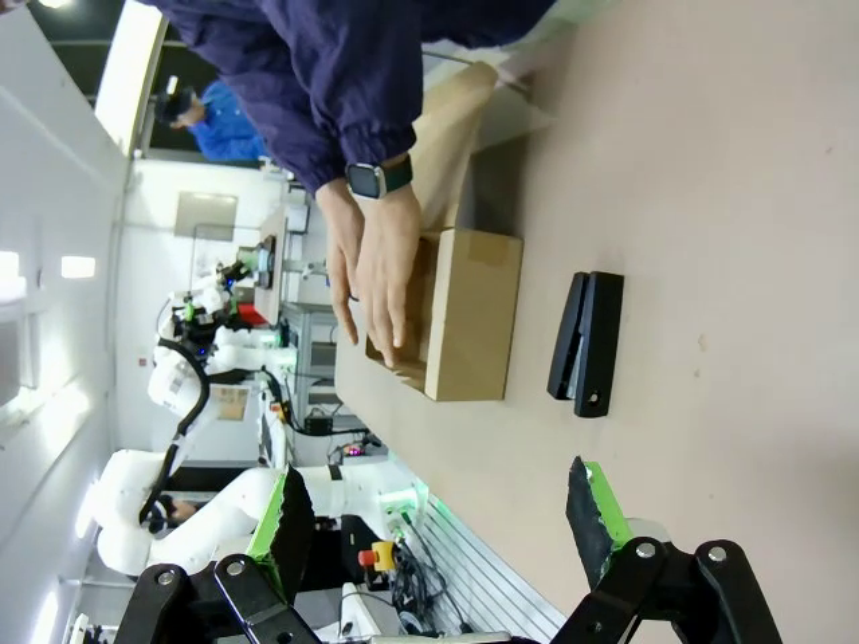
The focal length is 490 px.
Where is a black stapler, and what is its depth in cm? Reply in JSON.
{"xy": [585, 345], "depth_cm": 38.4}
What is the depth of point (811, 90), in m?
0.218
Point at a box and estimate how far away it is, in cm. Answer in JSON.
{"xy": [463, 287], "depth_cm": 49.5}
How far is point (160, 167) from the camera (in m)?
5.117
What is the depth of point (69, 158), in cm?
300.4
